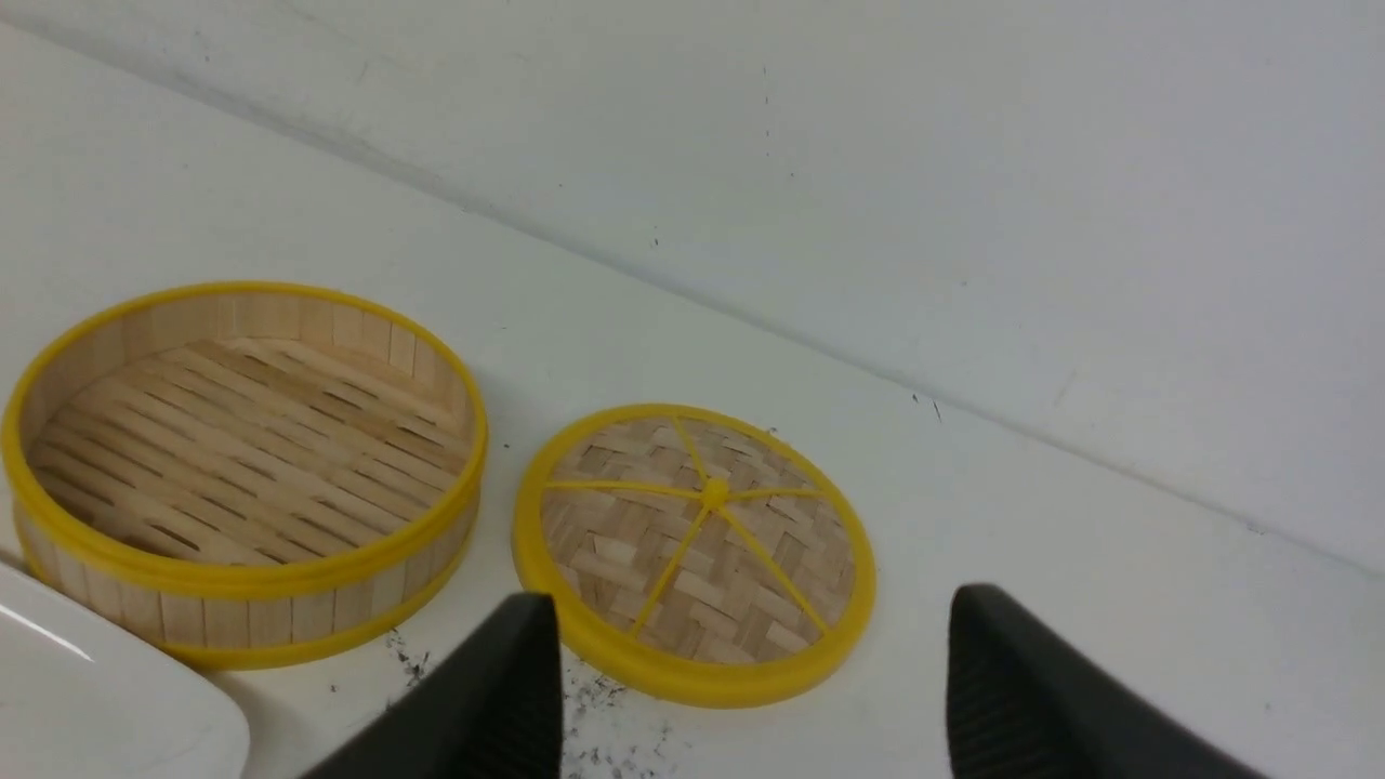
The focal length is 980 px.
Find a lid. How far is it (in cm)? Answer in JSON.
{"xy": [695, 548], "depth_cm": 55.2}
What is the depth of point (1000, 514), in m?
0.700
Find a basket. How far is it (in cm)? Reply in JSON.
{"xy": [242, 434], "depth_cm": 53.0}
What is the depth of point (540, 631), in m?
0.104
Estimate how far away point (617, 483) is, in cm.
57.5
